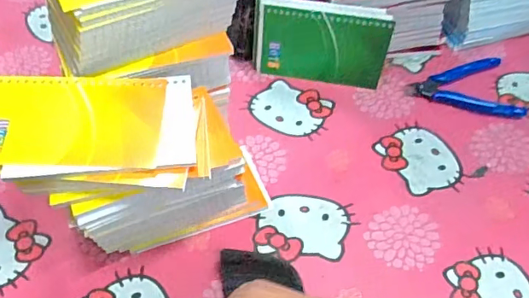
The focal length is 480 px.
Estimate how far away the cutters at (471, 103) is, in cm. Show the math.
Opposite edges: (410, 90), (527, 108)
True size ~ 13.0 cm
Size in the image = sqrt((527 - 410)**2 + (108 - 90)**2) = 118 px
Distance from the camera = focal length * true size / size in the image = 480 * 13.0 / 118 = 52.9 cm
